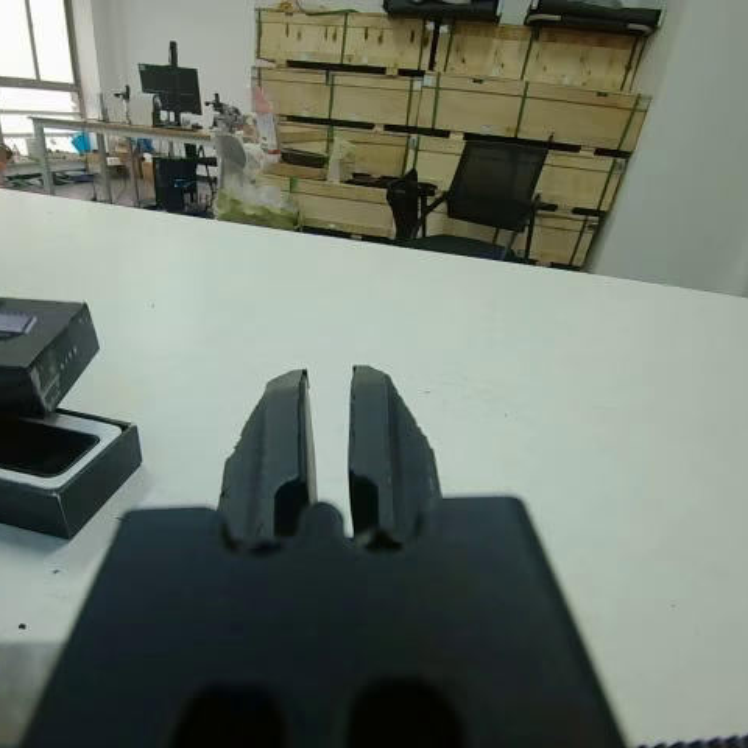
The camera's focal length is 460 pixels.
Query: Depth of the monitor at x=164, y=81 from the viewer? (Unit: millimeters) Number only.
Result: 3319
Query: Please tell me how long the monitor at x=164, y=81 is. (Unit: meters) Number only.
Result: 0.417
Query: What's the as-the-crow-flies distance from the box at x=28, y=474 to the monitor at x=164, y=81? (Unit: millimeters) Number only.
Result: 4072
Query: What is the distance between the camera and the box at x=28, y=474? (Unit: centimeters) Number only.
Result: 16.6
